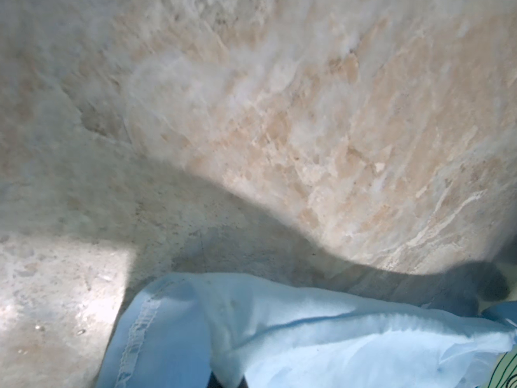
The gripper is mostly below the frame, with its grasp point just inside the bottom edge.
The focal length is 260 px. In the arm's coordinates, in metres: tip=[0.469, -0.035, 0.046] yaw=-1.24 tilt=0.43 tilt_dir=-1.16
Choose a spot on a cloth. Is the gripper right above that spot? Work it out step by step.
Cloth: at (362, 373)
Where the gripper would land: (188, 311)
Error right in the image ~ 0.131 m
Error up in the image ~ -0.095 m
Image right, in the arm's axes = (cos(yaw), sin(yaw)) = (cos(-1.24), sin(-1.24)) = (0.325, -0.946)
Image up, in the arm's axes = (-sin(yaw), cos(yaw)) = (0.946, 0.325)
Move = error right * image right + error up * image up = 0.131 * (0.325, -0.946) + (-0.095) * (0.946, 0.325) = (-0.047, -0.155) m
New position = tip + move = (0.469, -0.035) + (-0.047, -0.155) = (0.422, -0.190) m
Length of the move = sqrt((-0.047)**2 + (-0.155)**2) = 0.162 m
Lined up (within 0.02 m)? 0.162 >= 0.02, so no
